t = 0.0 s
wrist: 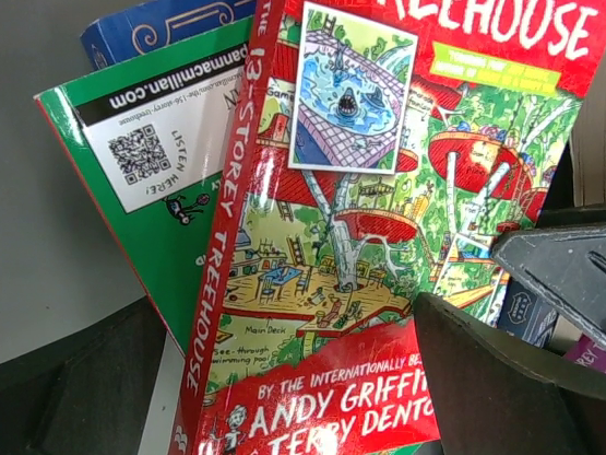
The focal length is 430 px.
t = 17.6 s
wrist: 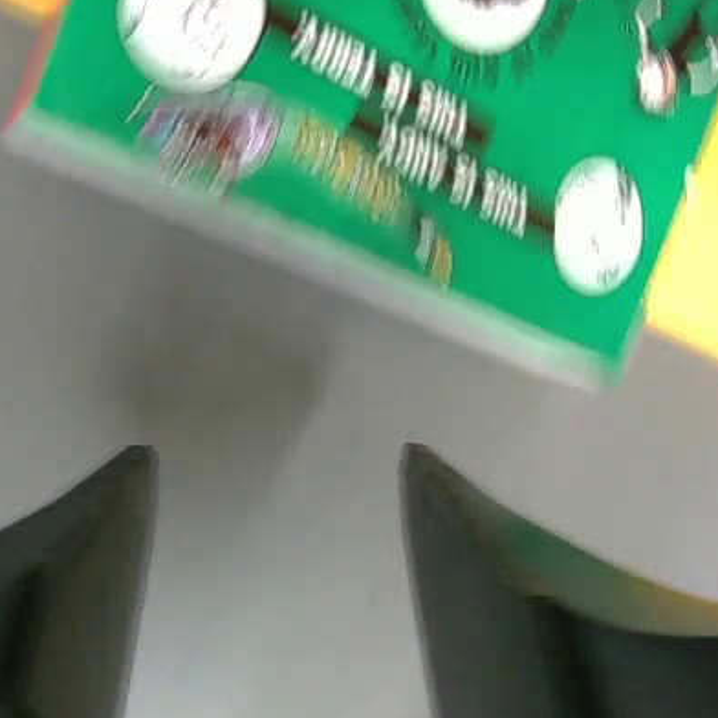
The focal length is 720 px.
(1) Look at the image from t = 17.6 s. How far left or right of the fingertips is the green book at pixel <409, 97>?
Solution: right: 23 millimetres
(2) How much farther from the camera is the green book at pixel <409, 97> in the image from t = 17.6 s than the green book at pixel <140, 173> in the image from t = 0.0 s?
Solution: 23 millimetres
